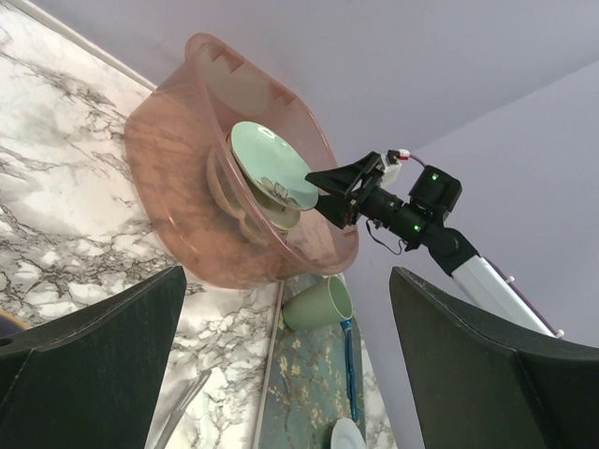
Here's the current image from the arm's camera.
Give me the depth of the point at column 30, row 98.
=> about 38.5 cm
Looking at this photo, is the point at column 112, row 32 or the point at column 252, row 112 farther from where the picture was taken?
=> the point at column 252, row 112
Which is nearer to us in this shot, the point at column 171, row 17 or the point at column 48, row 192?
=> the point at column 48, row 192
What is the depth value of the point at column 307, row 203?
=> about 68.8 cm
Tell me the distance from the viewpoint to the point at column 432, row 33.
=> about 65.2 cm
